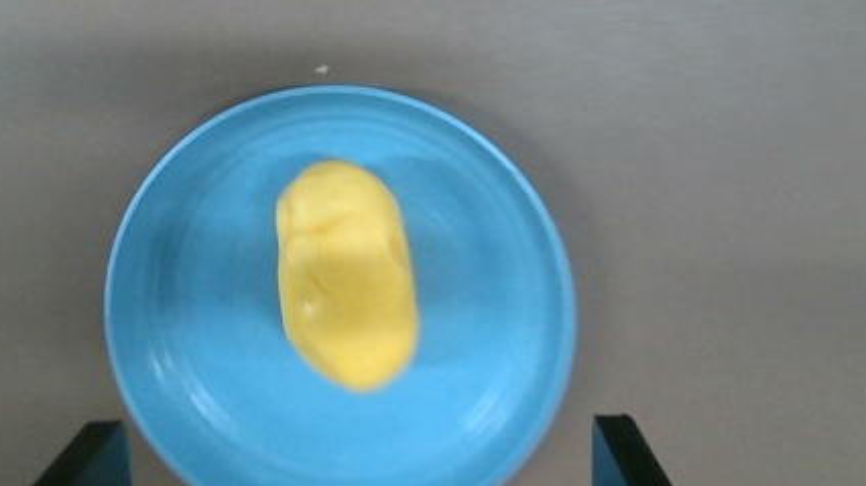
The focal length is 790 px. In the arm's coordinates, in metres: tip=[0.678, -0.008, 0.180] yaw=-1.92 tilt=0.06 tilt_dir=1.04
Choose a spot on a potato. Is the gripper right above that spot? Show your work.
Potato: pixel (346, 275)
Going straight down, the gripper lands at: (404, 254)
Error right in the picture ≈ -0.022 m
Error up in the picture ≈ -0.005 m
Picture right, in the arm's axes = (cos(yaw), sin(yaw)) = (cos(-1.92), sin(-1.92)) = (-0.342, -0.940)
Picture up, in the arm's axes = (-sin(yaw), cos(yaw)) = (0.940, -0.342)
Move = error right × picture right + error up × picture up = -0.022 × (-0.342, -0.940) + (-0.005) × (0.940, -0.342) = (0.003, 0.022) m
New position = tip + move = (0.678, -0.008) + (0.003, 0.022) = (0.681, 0.014) m
Length of the move = √(0.003² + 0.022²) = 0.022 m
Lined up (within 0.02 m)? 0.022 ≥ 0.02, so no
